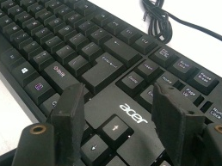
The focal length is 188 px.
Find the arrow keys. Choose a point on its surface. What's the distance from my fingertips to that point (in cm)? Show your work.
Where the fingertips would meet: pixel (117, 98), depth: about 11.2 cm
Arrow keys: pixel (115, 127), depth: about 12.7 cm
Forward = object depth - fingertip depth = 12.7 - 11.2 = 1.5 cm
Right of the fingertips: about 0.0 cm
Down from the fingertips: about 2.1 cm
Total distance = sqrt(forward^2 + right^2 + down^2) = sqrt(1.5^2 + 0.0^2 + 2.1^2) = 2.6 cm
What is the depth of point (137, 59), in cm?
16.2
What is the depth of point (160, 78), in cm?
14.7
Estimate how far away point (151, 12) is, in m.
0.218
